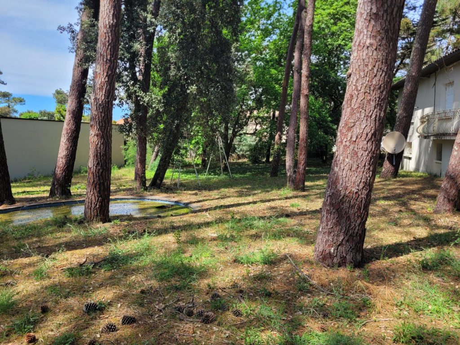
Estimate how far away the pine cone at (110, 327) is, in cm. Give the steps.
Edges: (101, 330), (117, 326)
True span: about 13.4 cm
Apparent span = sqrt((117 - 101)^2 + (330 - 326)^2) = 16 px
Focal length: about 350 px
Depth = focal length * true span / apparent span = 350 * 13.4 / 16 = 293.1 cm
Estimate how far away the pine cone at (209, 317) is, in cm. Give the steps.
Edges: (201, 318), (215, 318)
True span: about 12.5 cm
Apparent span = 215 - 201 = 14 px
Depth = focal length * true span / apparent span = 350 * 12.5 / 14 = 312.5 cm
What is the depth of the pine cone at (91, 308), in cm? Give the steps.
Edges: (82, 307), (98, 307)
True span: about 14.2 cm
Apparent span = 98 - 82 = 16 px
Depth = focal length * true span / apparent span = 350 * 14.2 / 16 = 310.6 cm
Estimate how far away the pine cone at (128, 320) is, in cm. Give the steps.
Edges: (120, 320), (136, 319)
True span: about 13.3 cm
Apparent span = sqrt((136 - 120)^2 + (320 - 319)^2) = 16 px
Depth = focal length * true span / apparent span = 350 * 13.3 / 16 = 290.9 cm
